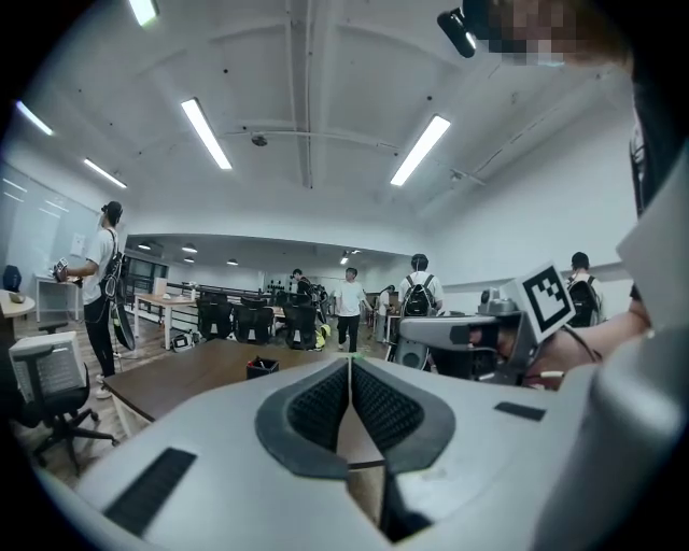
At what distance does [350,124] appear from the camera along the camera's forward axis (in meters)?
1.780

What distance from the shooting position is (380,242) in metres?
3.315

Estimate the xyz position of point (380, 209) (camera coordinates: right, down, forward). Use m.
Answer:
(0.761, -1.459, 3.431)

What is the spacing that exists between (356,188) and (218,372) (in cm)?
366.0

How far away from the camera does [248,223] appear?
9.699 ft

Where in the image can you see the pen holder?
(261,367)

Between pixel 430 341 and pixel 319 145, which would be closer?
pixel 430 341

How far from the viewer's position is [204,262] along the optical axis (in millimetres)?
4562

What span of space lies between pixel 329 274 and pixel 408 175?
337.4 cm

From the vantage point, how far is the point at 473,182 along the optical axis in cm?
215.6

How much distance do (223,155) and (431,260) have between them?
413.3 centimetres

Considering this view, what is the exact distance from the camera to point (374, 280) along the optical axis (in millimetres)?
4891

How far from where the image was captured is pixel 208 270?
15.696 ft

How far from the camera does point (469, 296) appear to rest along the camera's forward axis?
7.826 ft

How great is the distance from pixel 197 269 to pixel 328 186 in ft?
18.057

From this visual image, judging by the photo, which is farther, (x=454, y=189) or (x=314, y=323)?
(x=454, y=189)

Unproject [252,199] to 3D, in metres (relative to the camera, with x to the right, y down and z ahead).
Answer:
(-2.005, -1.606, 3.008)

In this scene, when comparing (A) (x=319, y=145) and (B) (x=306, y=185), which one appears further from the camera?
(B) (x=306, y=185)
